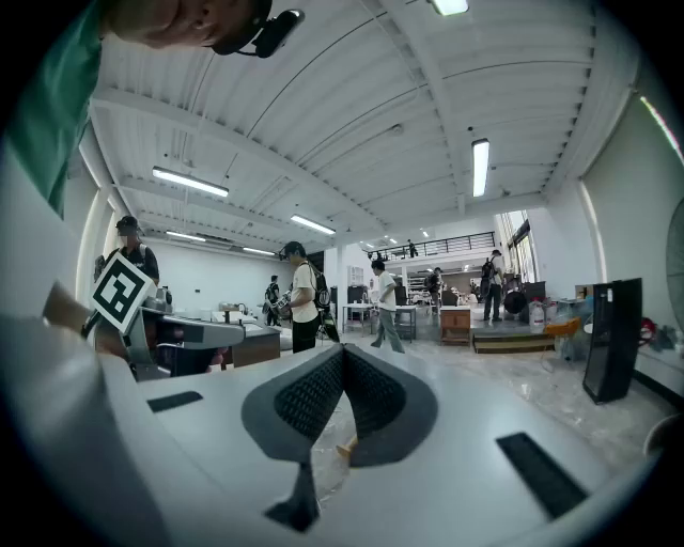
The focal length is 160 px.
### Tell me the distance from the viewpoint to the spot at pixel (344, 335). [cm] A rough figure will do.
407

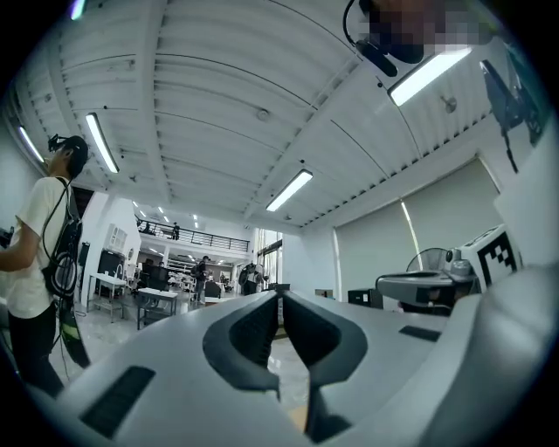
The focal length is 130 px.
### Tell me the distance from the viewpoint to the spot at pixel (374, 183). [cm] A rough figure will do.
225

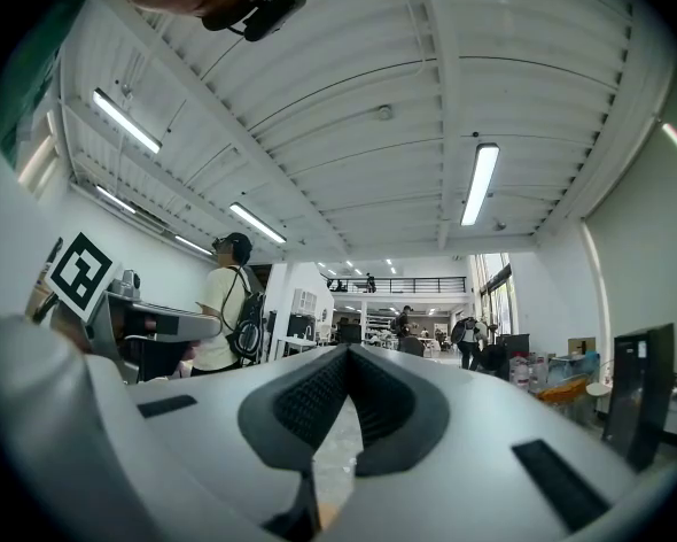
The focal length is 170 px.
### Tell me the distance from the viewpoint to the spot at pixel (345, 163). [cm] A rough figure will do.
179

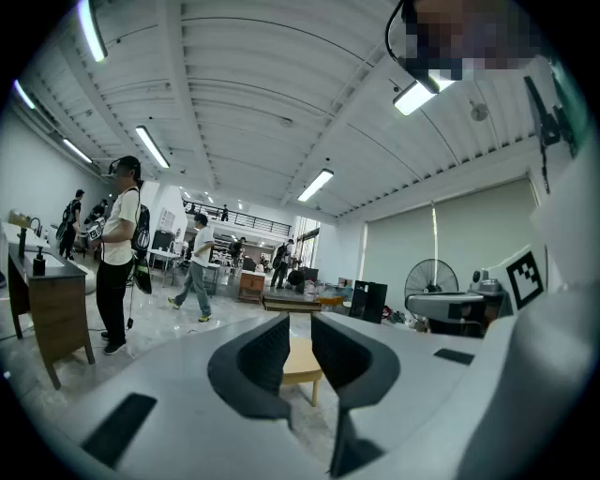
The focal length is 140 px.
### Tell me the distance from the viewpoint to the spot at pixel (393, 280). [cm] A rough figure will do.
260

